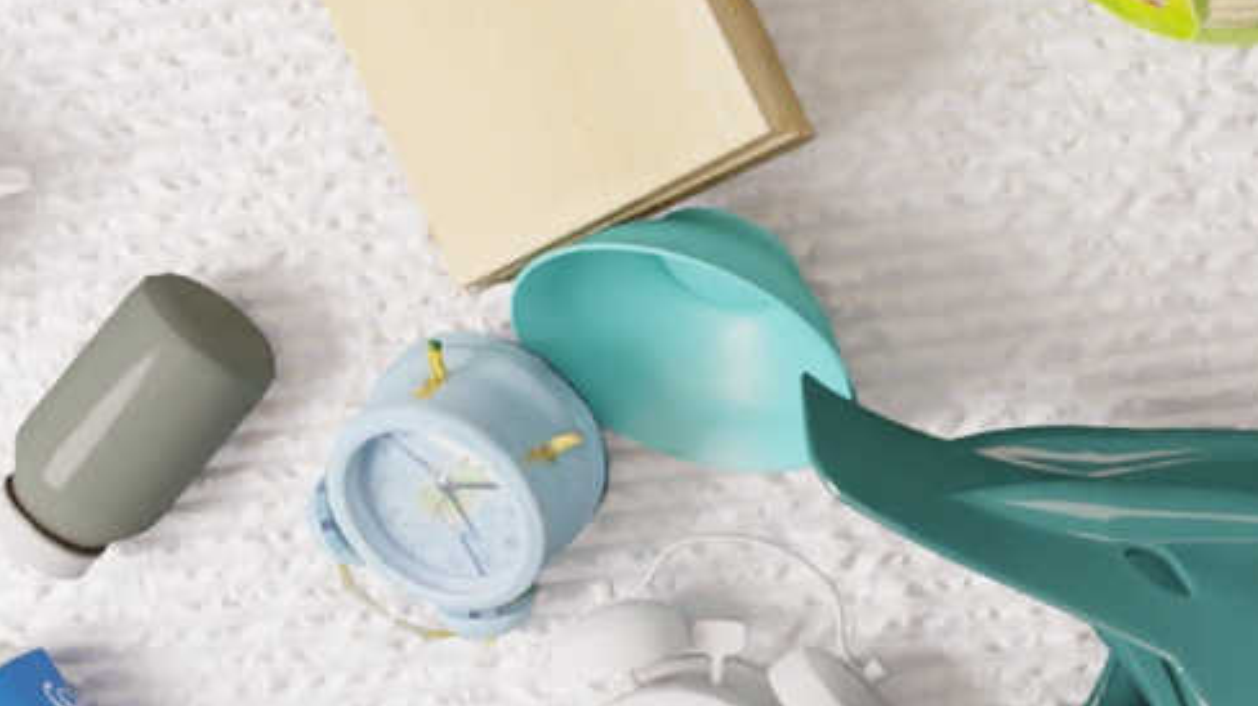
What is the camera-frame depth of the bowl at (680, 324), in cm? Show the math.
Edge pixels: (514, 334), (835, 334)
Physical size across the view ≈ 10.7 cm
Size in pixels = 835 − 514 = 321 px
Focal length ≈ 2370 px
Depth = focal length × physical size / size in pixels = 2370 × 10.7 / 321 = 79.0 cm
